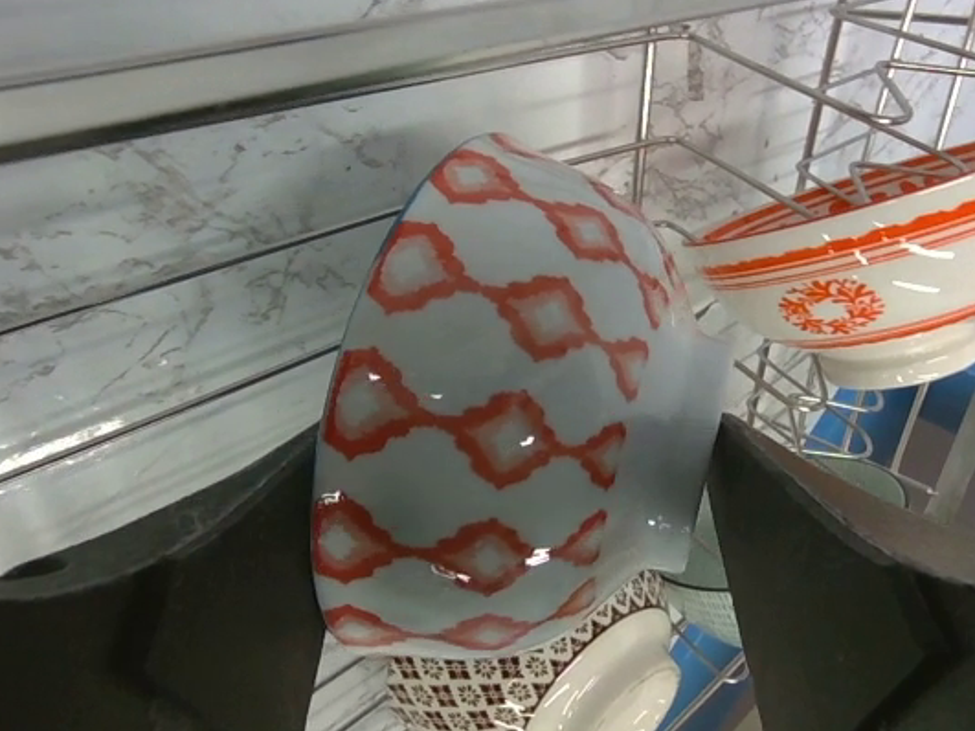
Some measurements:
I need the approach-axis distance from the fingertips to the glossy ceramic bowl at (885, 285). (Unit: mm)
=> 46 millimeters
The glossy ceramic bowl at (885, 285) left of the gripper?
=> no
